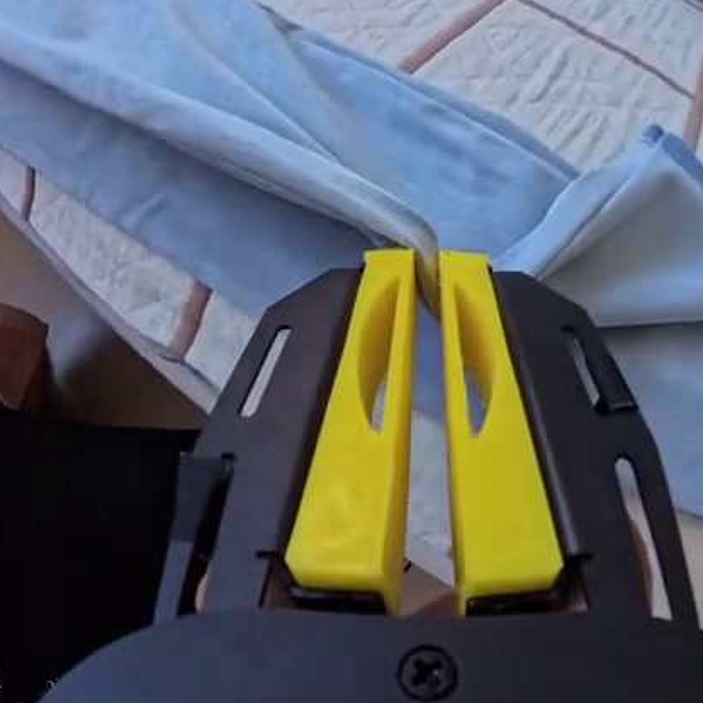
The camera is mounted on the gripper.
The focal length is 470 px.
Looking at this photo, what's the depth of the point at x=678, y=128? Use cm. Tell me briefly.

Maybe 23.6 cm.

Looking at this photo, what's the depth of the point at x=569, y=14? Use cm. Tell me briefly.

Maybe 27.4 cm.

Looking at this photo, what's the depth of the point at x=593, y=450? Use cm. Tell me briefly.

Maybe 7.0 cm.

Looking at this photo, what's the depth of the point at x=182, y=182? Use cm. Tell me briefly.

Maybe 22.8 cm.

Looking at this photo, what's the depth of the point at x=416, y=202? Use cm. Tell me briefly.

Maybe 21.0 cm.

